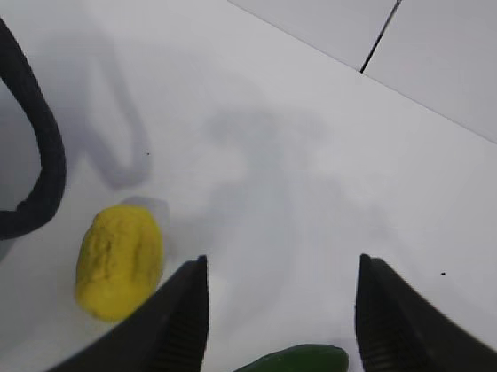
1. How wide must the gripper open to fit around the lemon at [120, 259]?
Around 0.047 m across.
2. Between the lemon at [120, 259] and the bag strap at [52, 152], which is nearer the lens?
That's the bag strap.
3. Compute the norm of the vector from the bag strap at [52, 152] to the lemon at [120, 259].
About 0.073 m.
